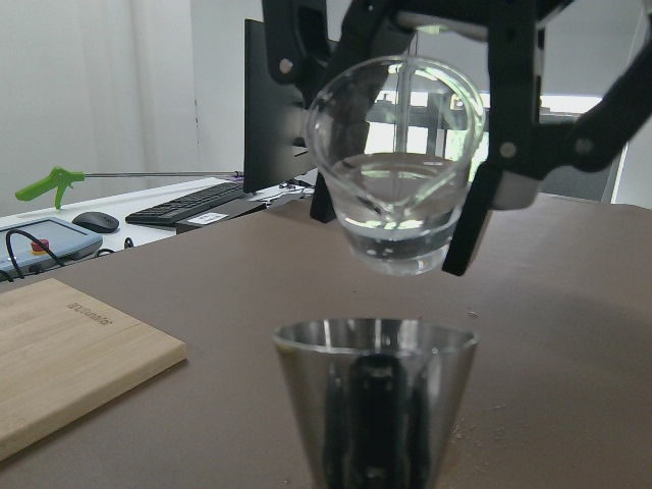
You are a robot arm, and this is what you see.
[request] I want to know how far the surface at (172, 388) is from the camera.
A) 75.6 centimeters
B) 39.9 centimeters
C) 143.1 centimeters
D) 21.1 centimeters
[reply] B
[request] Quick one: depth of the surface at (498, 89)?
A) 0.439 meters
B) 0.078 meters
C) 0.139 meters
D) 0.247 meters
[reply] C
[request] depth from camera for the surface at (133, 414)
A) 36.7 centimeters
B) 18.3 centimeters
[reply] A
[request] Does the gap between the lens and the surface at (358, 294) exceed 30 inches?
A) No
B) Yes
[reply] A
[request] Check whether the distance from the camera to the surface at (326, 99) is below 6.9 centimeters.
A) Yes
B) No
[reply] B
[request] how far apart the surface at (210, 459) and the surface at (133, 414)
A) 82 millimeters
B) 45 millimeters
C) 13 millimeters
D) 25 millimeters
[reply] A
